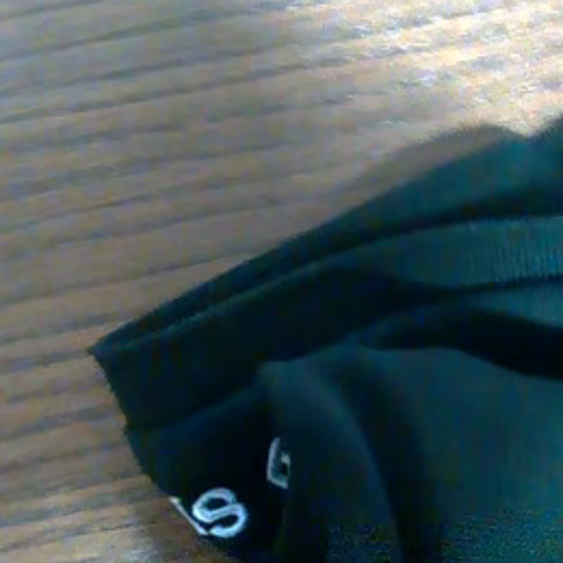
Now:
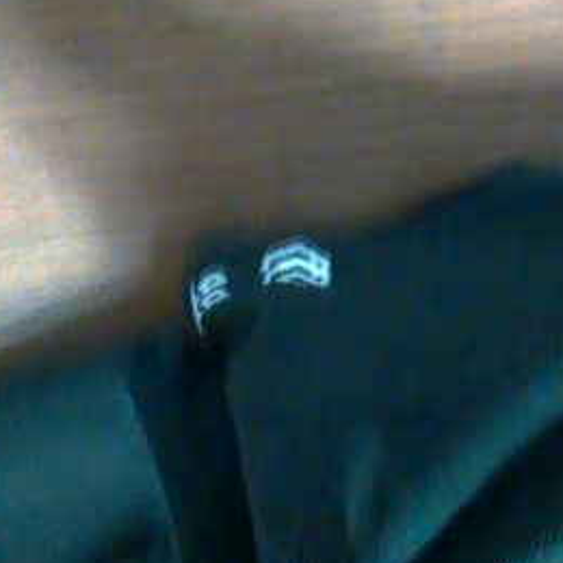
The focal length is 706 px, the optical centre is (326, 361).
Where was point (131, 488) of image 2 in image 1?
out of view
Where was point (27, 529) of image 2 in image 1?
out of view
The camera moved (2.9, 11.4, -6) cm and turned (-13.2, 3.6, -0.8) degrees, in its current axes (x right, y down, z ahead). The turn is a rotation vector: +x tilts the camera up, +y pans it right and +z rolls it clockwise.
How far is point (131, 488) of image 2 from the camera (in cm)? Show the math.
Same point in image 1: out of view, so can't triangulate
Estimated depth ≈ 20.9 cm
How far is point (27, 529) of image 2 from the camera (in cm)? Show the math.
Same point in image 1: out of view, so can't triangulate
Estimated depth ≈ 21.1 cm
